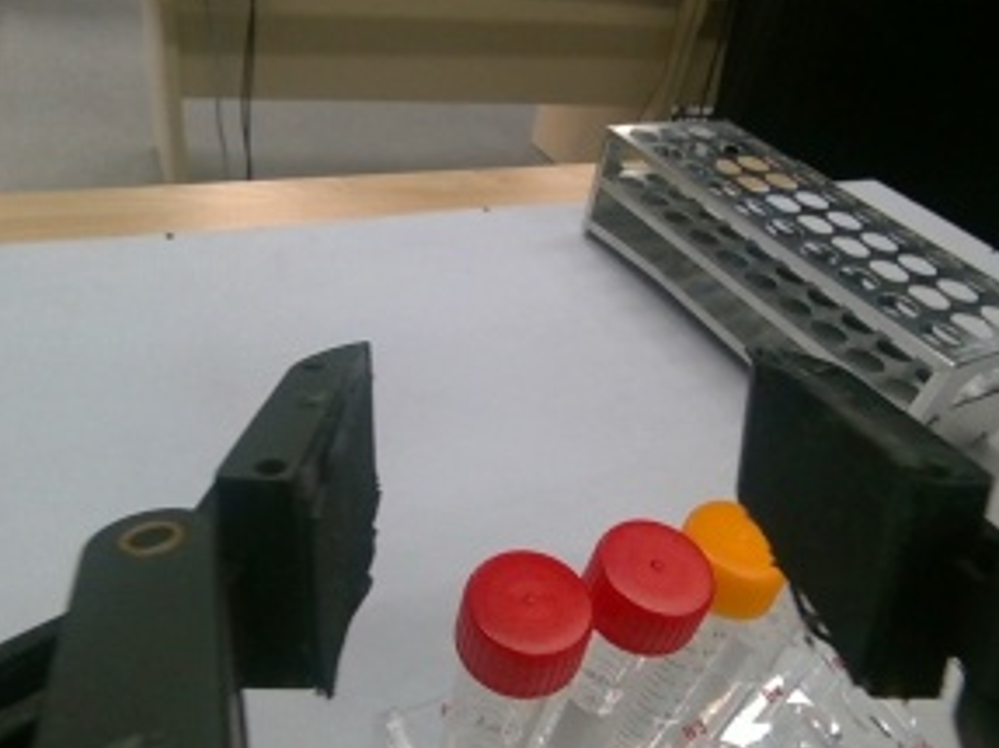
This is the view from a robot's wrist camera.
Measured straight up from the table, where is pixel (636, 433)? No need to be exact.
Around 0 millimeters.
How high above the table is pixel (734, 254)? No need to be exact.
Around 48 millimeters.
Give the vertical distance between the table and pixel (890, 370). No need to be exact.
Around 51 millimeters.
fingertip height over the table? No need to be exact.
Around 153 millimeters.
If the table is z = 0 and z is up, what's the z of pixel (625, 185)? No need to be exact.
Around 46 millimeters.
